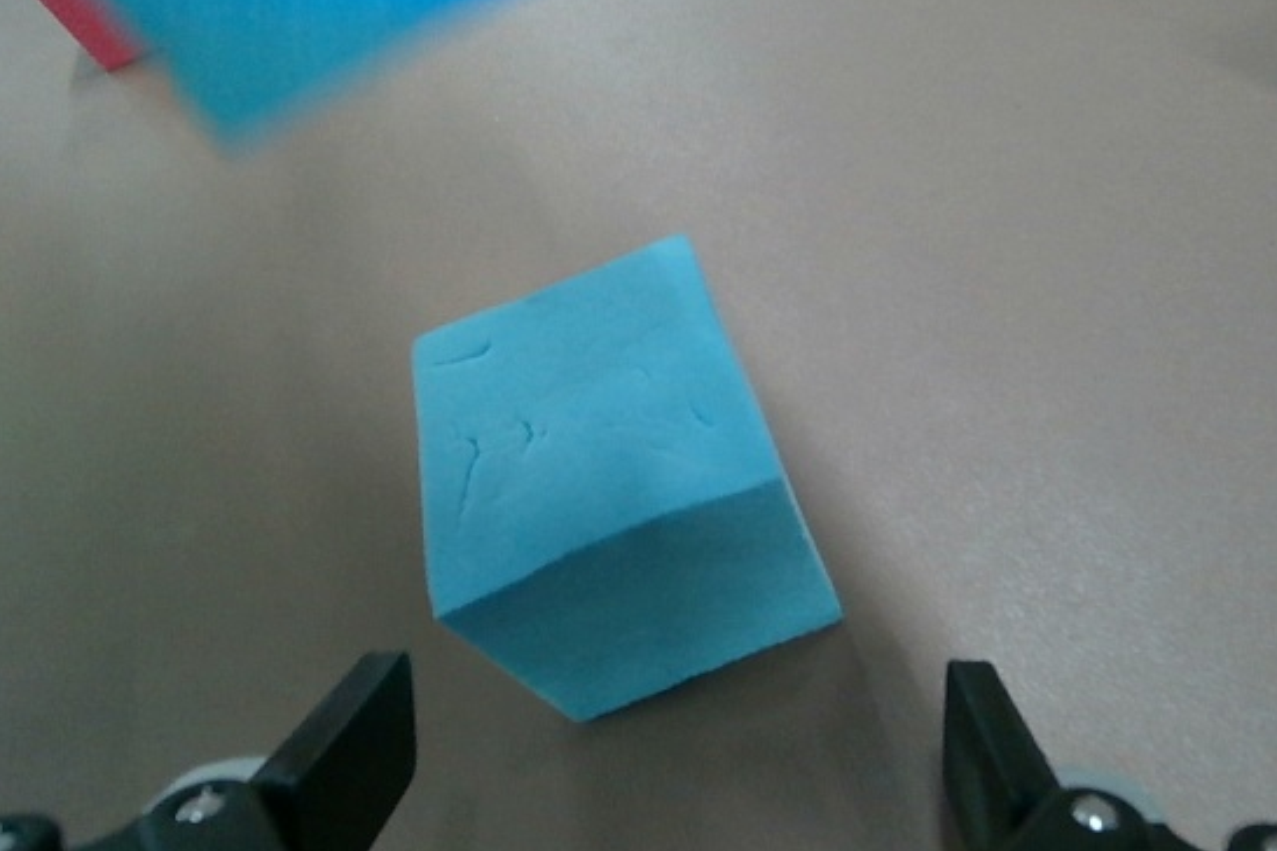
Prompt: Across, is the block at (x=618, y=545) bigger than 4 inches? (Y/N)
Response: N

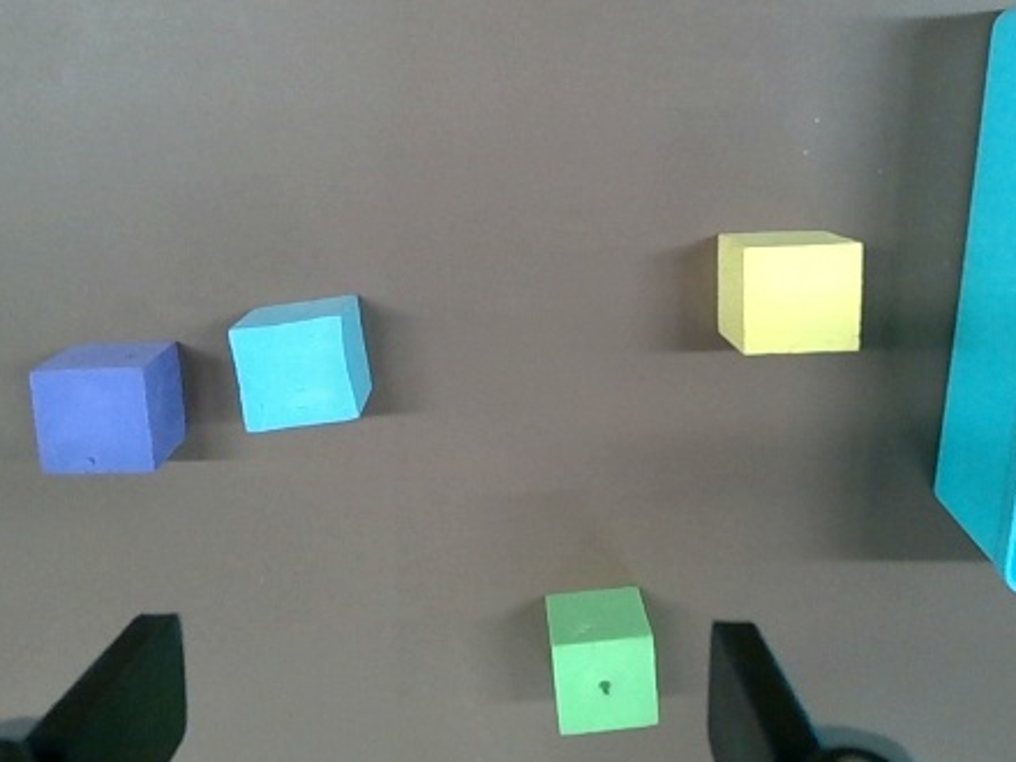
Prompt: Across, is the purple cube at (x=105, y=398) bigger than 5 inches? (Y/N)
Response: N

